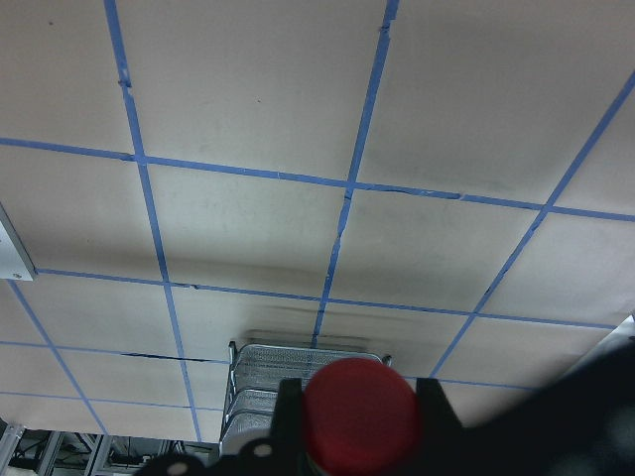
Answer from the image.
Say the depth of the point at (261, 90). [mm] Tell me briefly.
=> In this image, the depth of the point at (261, 90) is roughly 420 mm.
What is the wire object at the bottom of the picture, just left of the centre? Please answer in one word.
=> Rack
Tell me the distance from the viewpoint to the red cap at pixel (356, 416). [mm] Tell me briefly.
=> The distance from the camera to the red cap at pixel (356, 416) is 136 mm.
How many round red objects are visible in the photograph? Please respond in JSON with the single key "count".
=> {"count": 1}
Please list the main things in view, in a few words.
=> Round red object, wire rack, pale tiled surface with blue lines, dark gripper
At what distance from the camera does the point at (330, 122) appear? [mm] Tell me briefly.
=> From where the picture was taken, the point at (330, 122) is about 444 mm away.
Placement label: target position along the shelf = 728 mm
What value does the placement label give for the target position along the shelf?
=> The label gives a target position of 728 mm along the shelf.
